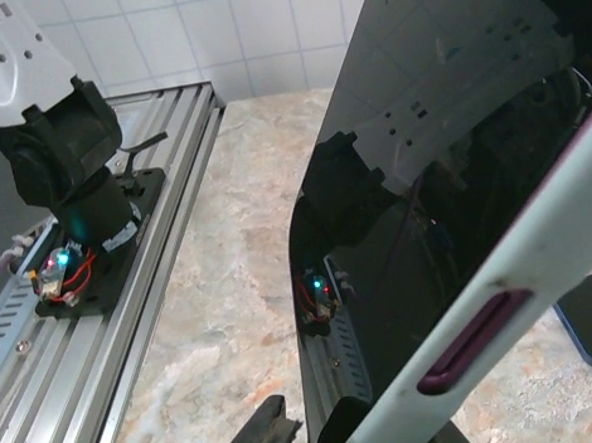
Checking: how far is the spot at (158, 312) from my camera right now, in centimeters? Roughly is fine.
Approx. 41 cm.
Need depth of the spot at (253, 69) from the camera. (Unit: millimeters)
Approx. 713 mm.
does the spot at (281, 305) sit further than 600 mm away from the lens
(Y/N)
N.
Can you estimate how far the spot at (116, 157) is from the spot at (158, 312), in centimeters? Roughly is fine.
Approx. 27 cm.
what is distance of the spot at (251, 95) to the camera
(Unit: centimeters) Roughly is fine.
Approx. 74 cm.
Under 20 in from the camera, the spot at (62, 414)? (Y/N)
Y.
